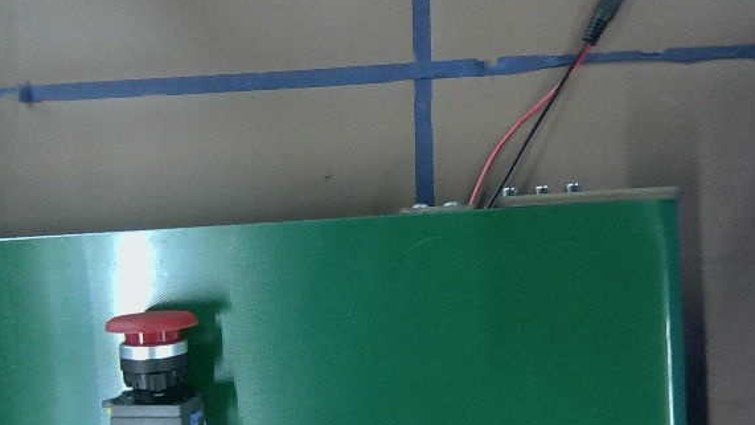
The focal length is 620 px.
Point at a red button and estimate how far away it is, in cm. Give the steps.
Position in the image: (152, 327)
Opposite edges: (107, 332), (196, 324)
Size in pixels = √((196 − 107)² + (332 − 324)²) = 89 px
Actual size ≈ 3.9 cm
Distance = focal length × actual size / size in pixels = 620 × 3.9 / 89 = 27.2 cm
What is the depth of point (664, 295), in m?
0.275
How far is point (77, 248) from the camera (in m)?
0.298
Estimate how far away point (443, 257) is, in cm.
28.2
